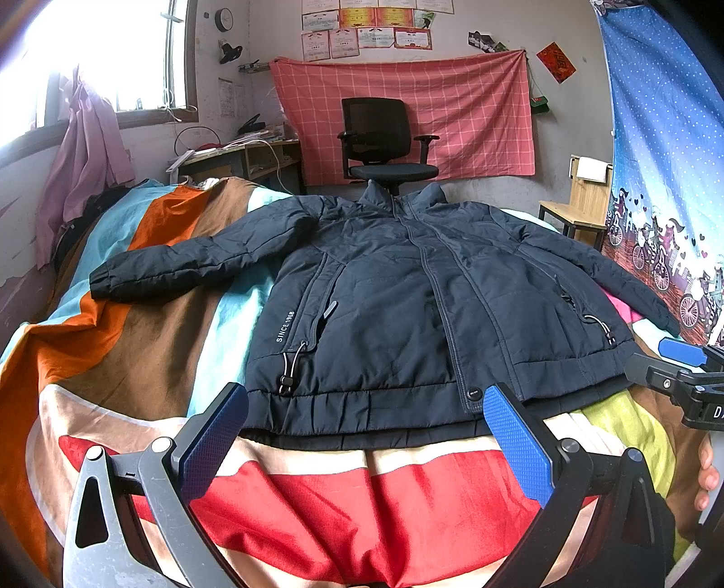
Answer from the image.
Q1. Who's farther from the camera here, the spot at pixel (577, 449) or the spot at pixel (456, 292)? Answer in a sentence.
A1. Between the spot at pixel (456, 292) and the spot at pixel (577, 449), the one that lies farther from the camera is the spot at pixel (456, 292).

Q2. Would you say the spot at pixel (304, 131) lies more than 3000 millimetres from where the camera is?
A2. no

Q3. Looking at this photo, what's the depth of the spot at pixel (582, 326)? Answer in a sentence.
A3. The camera sees the spot at pixel (582, 326) at a depth of 277 millimetres.

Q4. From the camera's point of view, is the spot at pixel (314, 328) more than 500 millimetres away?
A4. no

